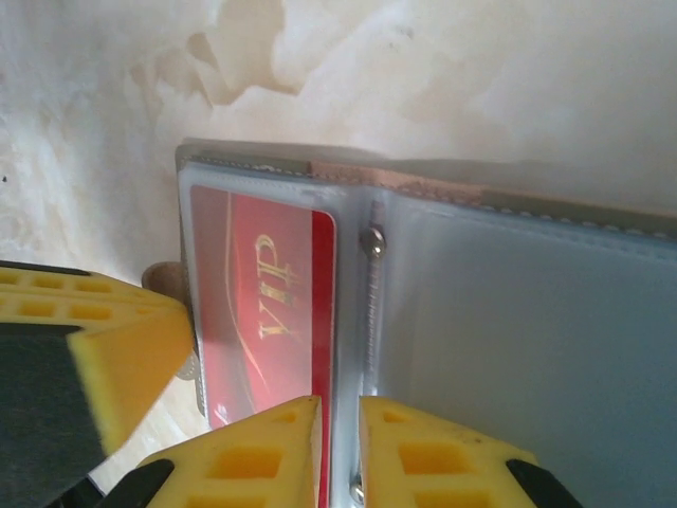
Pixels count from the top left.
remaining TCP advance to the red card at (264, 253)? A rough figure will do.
3cm ahead.
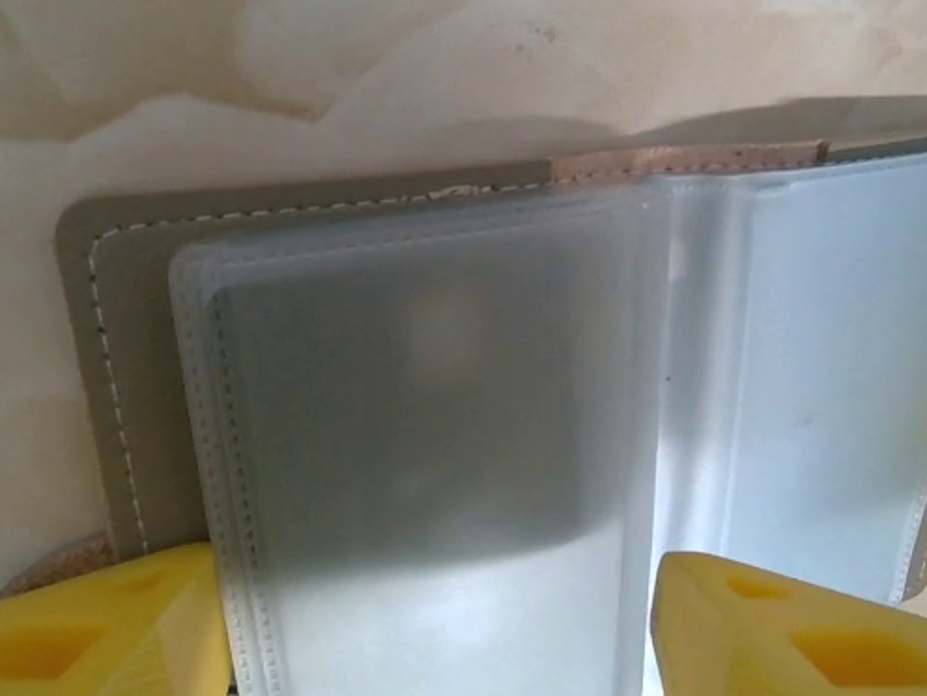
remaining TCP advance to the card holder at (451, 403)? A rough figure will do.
1cm ahead.
